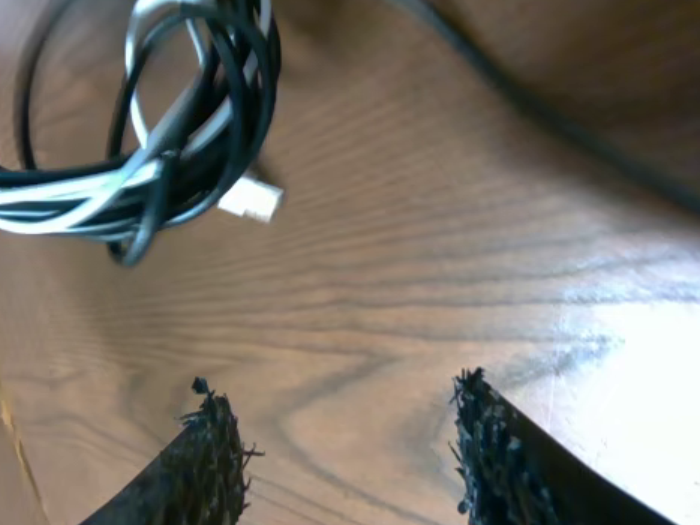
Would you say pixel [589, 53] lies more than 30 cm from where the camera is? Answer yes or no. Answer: no
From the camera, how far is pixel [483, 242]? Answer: It's about 15.6 cm away.
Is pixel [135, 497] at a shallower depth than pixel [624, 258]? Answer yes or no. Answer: yes
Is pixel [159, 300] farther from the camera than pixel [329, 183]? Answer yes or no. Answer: yes
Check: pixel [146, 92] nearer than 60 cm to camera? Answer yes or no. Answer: yes
